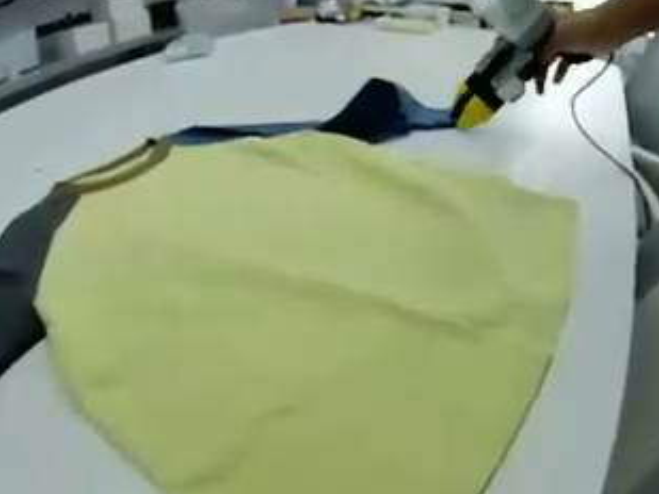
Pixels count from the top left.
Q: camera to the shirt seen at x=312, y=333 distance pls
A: Roughly 234 millimetres.
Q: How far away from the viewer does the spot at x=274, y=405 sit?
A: Its depth is about 195 millimetres.
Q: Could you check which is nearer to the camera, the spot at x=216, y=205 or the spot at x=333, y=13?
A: The spot at x=216, y=205 is closest.
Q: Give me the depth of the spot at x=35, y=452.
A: About 166 millimetres from the camera.
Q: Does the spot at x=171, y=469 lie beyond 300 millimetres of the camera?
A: no
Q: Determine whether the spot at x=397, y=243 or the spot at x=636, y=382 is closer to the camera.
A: the spot at x=636, y=382
